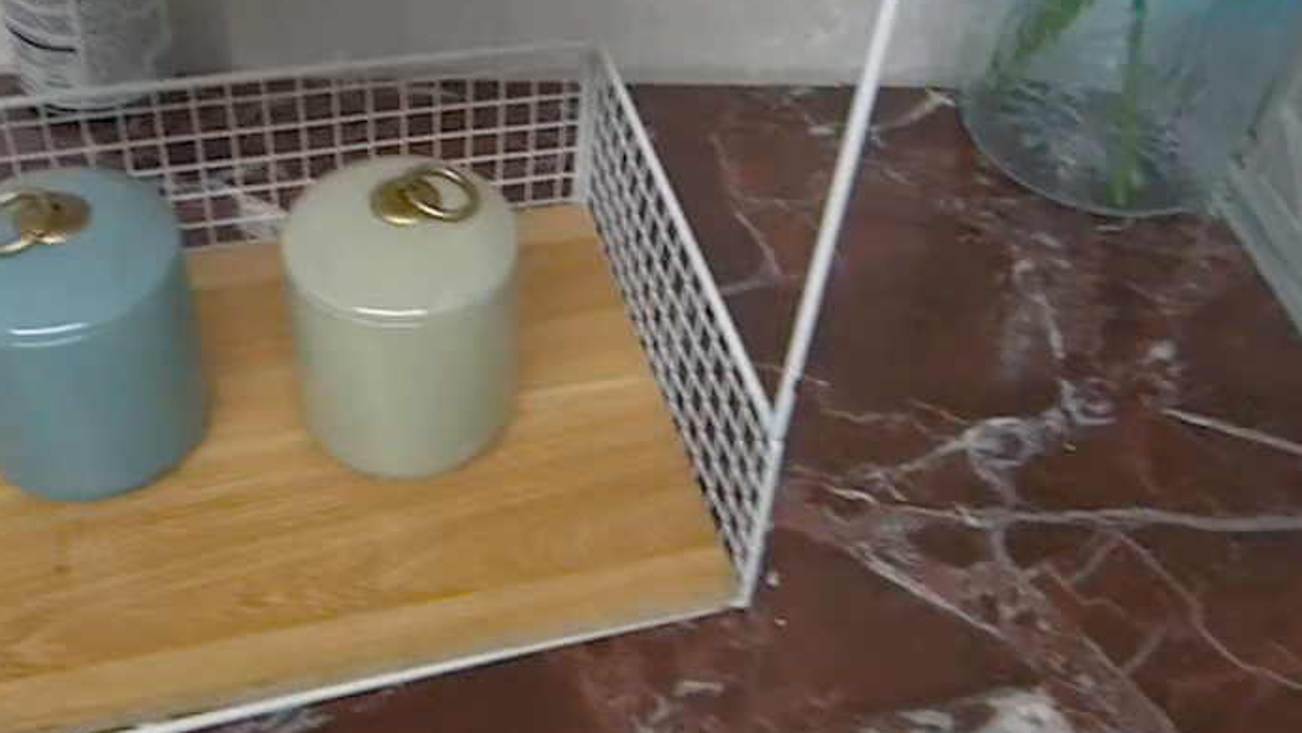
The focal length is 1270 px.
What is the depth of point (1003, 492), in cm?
46.3
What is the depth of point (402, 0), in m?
0.642
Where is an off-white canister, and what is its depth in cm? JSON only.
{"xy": [398, 247], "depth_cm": 38.7}
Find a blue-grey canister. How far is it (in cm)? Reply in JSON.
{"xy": [59, 279], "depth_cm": 37.2}
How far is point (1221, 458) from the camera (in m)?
0.481
